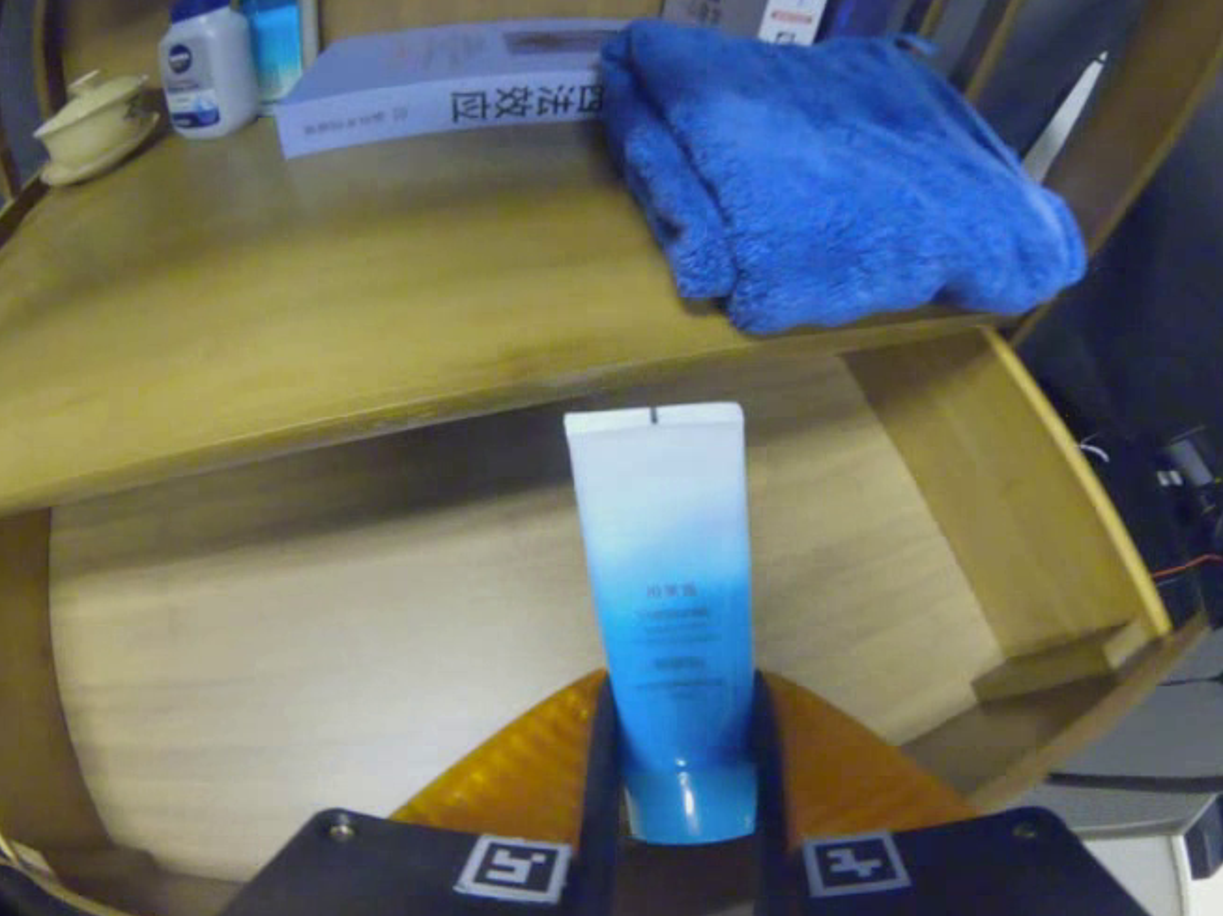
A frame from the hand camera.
> Before the grasp: does the white-and-blue tube near column 664, row 601 fit within a 80 millimeters grip aperture?
Yes.
> If you measured from the camera, would the flat book near column 444, row 88 or the folded blue towel near column 827, row 180 be closer?
The folded blue towel, it seems.
> Let me know the depth of the countertop near column 229, row 318. I need it in millimetres. No need to be exact.
The depth is 165 millimeters.
> Compute the norm of the vector from the folded blue towel near column 827, row 180 to the countertop near column 229, row 318. I need it in millimetres. No need to be exact.
roughly 208 millimeters
> From this vantage point, how far off is the open drawer near column 320, row 636? I need it in millimetres. No need to be exact.
218 millimeters or so.
